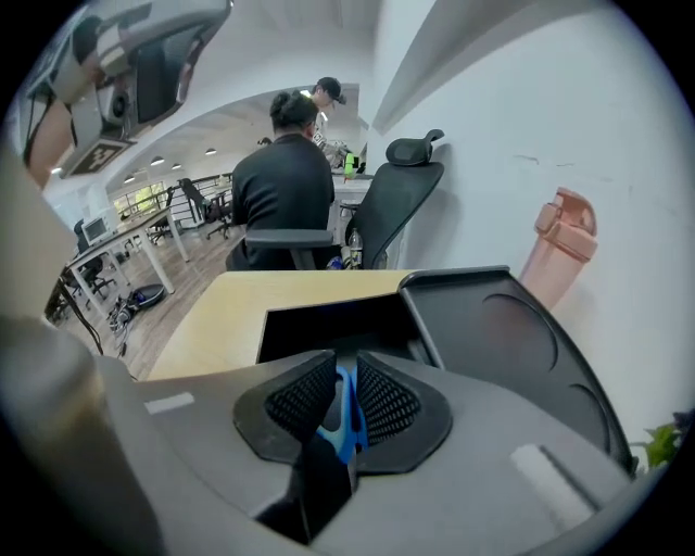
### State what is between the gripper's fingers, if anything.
A blue object that looks like a scissors handle is between the gripper's fingers.

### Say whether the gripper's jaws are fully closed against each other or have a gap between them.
The gripper's jaws are partly open, with a gap between them.

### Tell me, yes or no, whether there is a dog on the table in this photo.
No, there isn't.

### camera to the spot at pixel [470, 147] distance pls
381 mm

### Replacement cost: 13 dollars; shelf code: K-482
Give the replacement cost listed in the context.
The replacement cost is 13 dollars.

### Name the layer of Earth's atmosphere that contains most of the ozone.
Most of the ozone is in the stratosphere.

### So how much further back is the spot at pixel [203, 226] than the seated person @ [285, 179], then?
1893 mm

